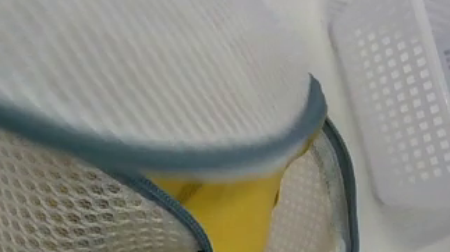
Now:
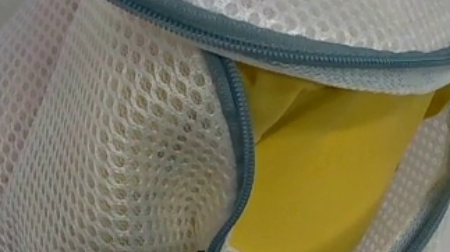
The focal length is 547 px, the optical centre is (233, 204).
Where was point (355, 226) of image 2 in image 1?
out of view
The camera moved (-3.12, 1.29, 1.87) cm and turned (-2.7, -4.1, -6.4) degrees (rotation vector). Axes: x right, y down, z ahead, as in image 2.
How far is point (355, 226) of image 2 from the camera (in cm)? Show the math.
Match in image 1: out of view, so can't triangulate
Depth ≈ 16.0 cm
